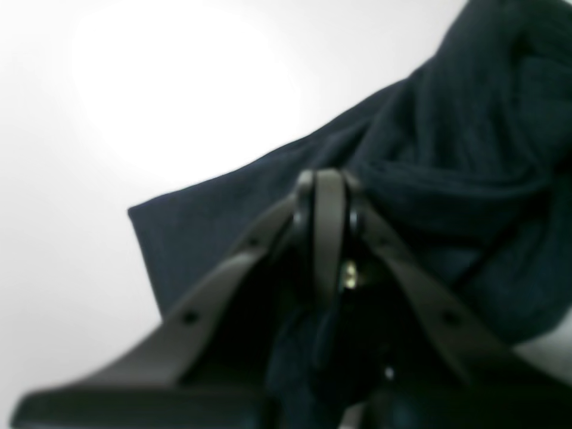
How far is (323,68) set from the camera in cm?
15.7

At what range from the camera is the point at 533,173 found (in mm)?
121

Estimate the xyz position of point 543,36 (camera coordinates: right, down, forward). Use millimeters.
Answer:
(103, -72, 119)

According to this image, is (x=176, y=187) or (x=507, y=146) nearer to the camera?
(x=507, y=146)

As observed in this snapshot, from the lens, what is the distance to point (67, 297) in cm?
19.2

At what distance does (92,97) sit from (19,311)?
0.415ft

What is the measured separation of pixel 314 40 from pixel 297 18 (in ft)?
0.05

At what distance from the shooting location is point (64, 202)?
187 millimetres

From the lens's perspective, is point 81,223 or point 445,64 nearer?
point 445,64

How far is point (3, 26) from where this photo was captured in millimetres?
185

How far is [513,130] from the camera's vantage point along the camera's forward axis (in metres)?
0.12

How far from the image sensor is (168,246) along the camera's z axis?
16.3cm

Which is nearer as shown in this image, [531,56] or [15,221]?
[531,56]

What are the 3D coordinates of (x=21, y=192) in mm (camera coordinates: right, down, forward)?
(-142, -12, 191)

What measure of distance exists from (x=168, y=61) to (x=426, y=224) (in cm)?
14.8

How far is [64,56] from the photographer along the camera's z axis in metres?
0.18

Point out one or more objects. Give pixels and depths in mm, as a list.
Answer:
- T-shirt (502, 149): 123 mm

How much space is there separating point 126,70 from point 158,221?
79 millimetres
